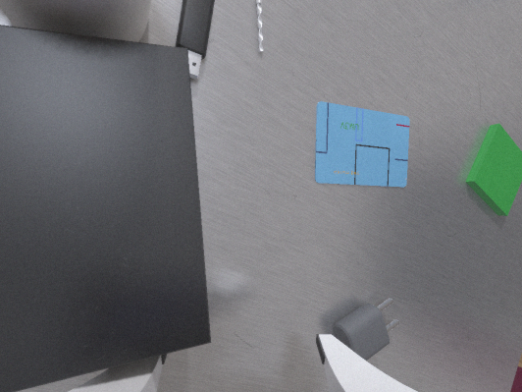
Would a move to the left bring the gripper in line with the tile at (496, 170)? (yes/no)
no

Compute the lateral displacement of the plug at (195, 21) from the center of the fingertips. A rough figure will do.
1 inch left

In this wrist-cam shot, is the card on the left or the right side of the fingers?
right

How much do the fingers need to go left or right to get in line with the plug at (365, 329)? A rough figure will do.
3 inches right

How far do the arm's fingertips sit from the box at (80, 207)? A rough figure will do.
4 inches

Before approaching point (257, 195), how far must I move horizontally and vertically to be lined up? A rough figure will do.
0 inches right, then 2 inches up

